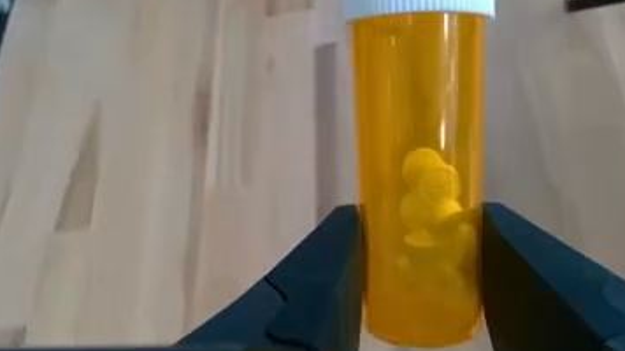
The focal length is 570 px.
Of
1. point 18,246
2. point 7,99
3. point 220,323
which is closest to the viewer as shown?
point 220,323

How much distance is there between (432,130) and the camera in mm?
92

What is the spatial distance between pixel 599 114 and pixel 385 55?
0.334 m

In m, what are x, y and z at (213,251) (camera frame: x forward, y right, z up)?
(0.419, -0.069, -0.053)

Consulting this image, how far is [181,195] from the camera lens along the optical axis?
0.446 metres

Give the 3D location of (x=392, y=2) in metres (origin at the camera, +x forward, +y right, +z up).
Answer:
(0.090, 0.013, 0.028)

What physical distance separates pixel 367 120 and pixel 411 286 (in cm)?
2.9

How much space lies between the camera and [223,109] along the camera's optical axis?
465 millimetres

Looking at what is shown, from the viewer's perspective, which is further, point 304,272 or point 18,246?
point 18,246

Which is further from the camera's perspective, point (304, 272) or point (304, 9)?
point (304, 9)

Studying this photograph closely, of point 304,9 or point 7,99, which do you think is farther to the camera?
point 7,99

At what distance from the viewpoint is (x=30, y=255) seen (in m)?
0.465

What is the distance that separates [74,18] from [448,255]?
550 millimetres

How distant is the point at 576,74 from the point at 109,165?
0.368 meters

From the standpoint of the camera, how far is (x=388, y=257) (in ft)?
0.320

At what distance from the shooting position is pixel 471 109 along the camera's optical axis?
9.4cm

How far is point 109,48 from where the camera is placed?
528 mm

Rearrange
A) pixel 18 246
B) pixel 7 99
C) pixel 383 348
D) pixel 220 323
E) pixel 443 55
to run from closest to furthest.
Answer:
pixel 220 323
pixel 443 55
pixel 383 348
pixel 18 246
pixel 7 99

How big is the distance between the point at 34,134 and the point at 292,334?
51.0 centimetres

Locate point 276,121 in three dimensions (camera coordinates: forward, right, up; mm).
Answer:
(445, -27, 42)

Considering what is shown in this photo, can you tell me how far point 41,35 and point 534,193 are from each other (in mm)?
472

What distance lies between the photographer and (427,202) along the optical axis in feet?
0.306

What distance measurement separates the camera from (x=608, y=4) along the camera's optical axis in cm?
39.8
